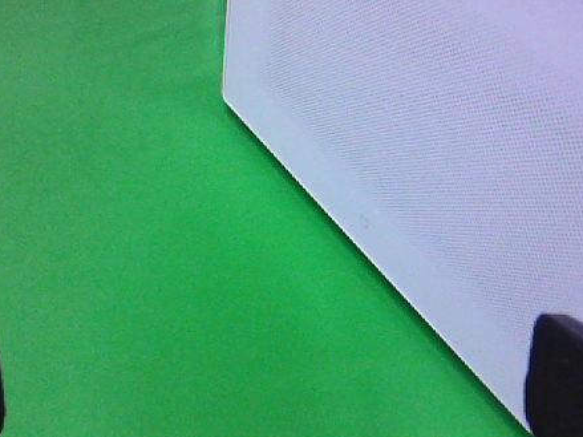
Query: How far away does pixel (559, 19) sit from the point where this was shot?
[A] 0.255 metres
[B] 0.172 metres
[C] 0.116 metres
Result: [A] 0.255 metres
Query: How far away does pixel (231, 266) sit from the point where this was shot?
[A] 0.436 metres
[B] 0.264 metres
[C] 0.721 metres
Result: [A] 0.436 metres
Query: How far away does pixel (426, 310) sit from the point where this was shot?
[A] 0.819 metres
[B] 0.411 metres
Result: [B] 0.411 metres
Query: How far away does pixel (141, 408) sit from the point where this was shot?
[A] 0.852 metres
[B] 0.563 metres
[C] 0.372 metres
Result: [C] 0.372 metres
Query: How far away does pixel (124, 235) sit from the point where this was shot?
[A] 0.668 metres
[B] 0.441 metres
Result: [B] 0.441 metres
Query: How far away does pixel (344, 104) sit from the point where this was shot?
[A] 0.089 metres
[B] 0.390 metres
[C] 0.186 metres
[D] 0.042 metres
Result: [B] 0.390 metres
